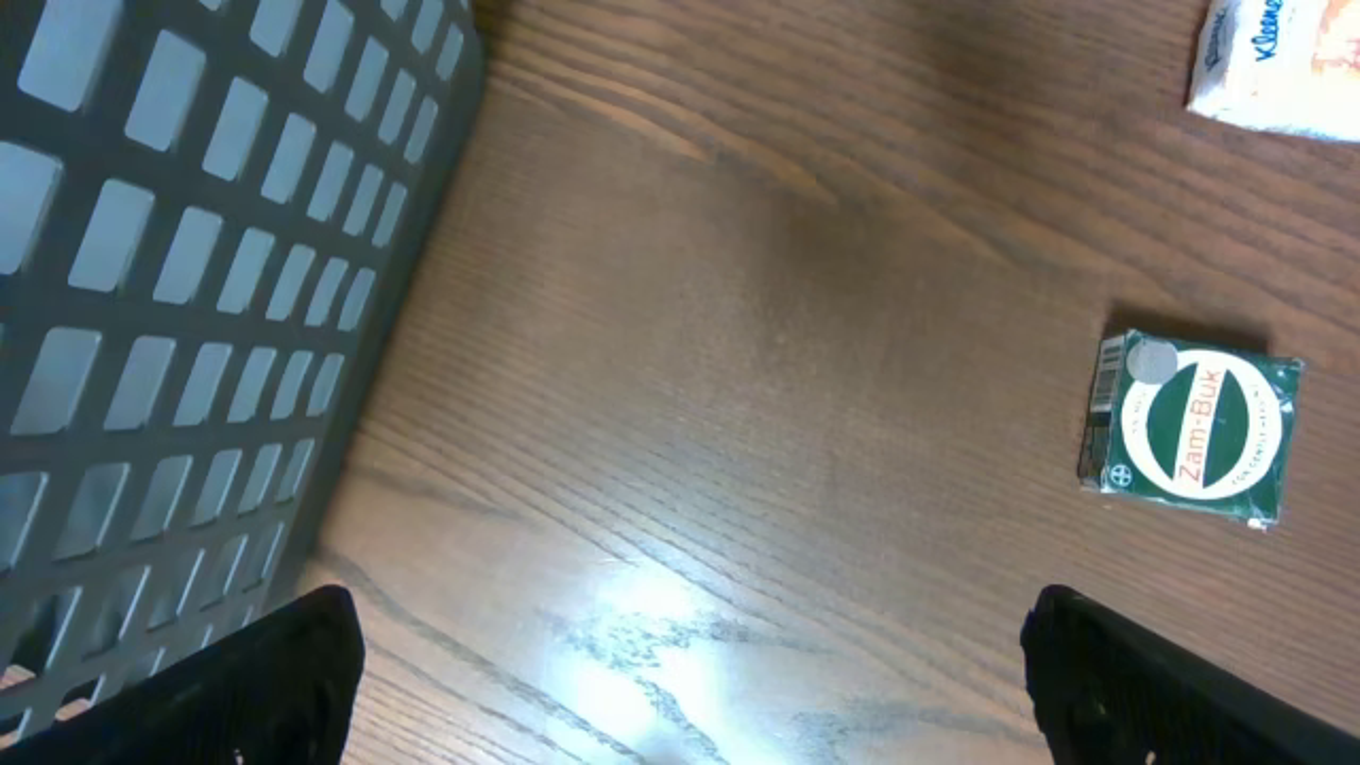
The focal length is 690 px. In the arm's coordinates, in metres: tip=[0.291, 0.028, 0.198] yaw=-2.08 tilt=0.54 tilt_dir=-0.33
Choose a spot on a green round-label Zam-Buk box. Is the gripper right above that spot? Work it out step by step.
Green round-label Zam-Buk box: at (1193, 402)
Spot straight below the gripper: (731, 499)
Offset right in the image ≈ 0.174 m
Offset up in the image ≈ 0.041 m
Image right, in the arm's axes = (cos(yaw), sin(yaw)) = (cos(-2.08), sin(-2.08)) = (-0.487, -0.873)
Image up, in the arm's axes = (-sin(yaw), cos(yaw)) = (0.873, -0.487)
Move = offset right * image right + offset up * image up = 0.174 * (-0.487, -0.873) + 0.041 * (0.873, -0.487) = (-0.049, -0.172) m
New position = tip + move = (0.291, 0.028) + (-0.049, -0.172) = (0.242, -0.144) m
Distance to move = sqrt((-0.049)^2 + (-0.172)^2) = 0.179 m
Lined up (within 0.02 m)? 0.179 >= 0.02, so no
